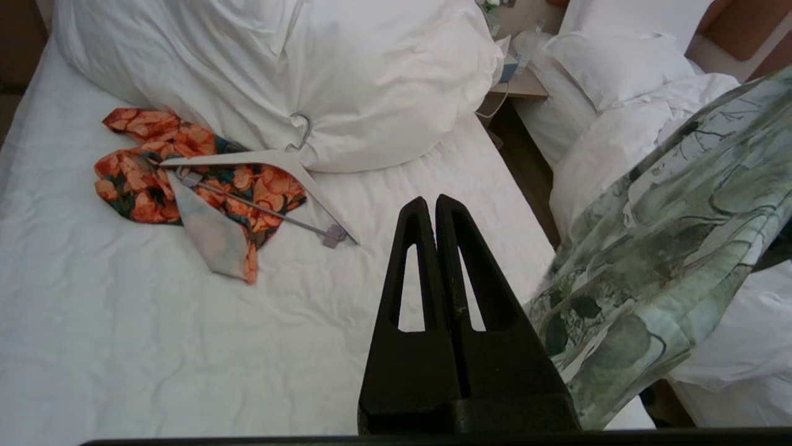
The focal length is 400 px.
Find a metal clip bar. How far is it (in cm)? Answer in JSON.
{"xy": [261, 207], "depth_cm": 85.9}
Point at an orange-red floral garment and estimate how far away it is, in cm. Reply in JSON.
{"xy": [154, 168], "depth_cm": 81.6}
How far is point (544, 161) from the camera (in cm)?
181.3
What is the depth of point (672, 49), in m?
1.708
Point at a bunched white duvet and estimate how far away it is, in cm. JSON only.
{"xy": [309, 68], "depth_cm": 84.9}
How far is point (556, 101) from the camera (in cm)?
167.2
